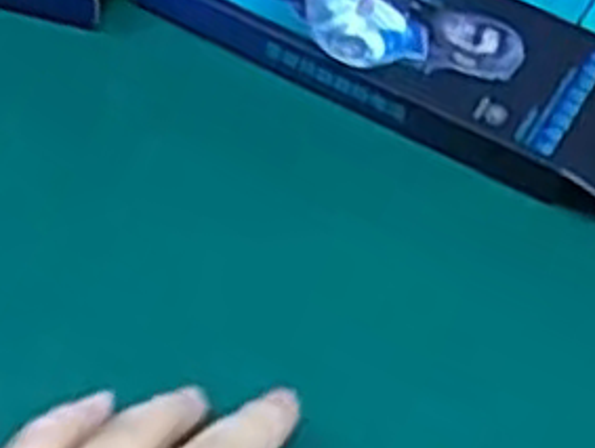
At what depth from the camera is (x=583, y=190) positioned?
44.2cm

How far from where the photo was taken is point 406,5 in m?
0.48

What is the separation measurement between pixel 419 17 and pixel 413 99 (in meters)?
0.04

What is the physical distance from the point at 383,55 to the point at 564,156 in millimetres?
70

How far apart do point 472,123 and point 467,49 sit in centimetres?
3.3

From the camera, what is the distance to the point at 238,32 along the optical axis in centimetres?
46.8

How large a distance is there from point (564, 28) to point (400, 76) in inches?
2.63

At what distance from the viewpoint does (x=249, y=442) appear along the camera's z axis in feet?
1.14

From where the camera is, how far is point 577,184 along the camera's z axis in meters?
0.44

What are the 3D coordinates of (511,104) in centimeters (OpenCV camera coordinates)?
(7.1, -4.0, 45.0)

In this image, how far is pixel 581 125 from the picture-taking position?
453mm

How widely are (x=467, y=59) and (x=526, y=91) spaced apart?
0.074 ft

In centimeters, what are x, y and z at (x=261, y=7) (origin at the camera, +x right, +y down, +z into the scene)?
(-1.3, -7.6, 46.6)

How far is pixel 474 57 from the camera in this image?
1.519ft

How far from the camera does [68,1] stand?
0.47 m

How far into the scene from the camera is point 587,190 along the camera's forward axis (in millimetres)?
441

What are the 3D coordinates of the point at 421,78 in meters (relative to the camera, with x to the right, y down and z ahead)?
(0.042, -0.049, 0.455)
